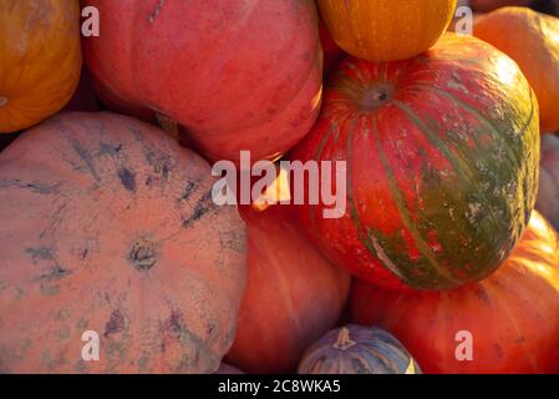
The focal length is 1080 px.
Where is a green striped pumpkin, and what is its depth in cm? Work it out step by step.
Location: (426, 166)
Edge pixels: (376, 283), (481, 41)
Span in pixels = √((481 − 376)² + (283 − 41)²) = 264 px
Real span ≈ 29.0 cm
Distance = focal length × real span ÷ span in pixels = 1080 × 29.0 ÷ 264 = 118.6 cm
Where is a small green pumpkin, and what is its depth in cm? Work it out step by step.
Location: (357, 353)
Edge pixels: (305, 353), (415, 360)
Span in pixels = √((415 − 305)² + (360 − 353)²) = 110 px
Real span ≈ 12.1 cm
Distance = focal length × real span ÷ span in pixels = 1080 × 12.1 ÷ 110 = 118.8 cm
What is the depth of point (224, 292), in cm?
116.0
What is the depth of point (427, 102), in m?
1.18
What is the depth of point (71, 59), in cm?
109.3
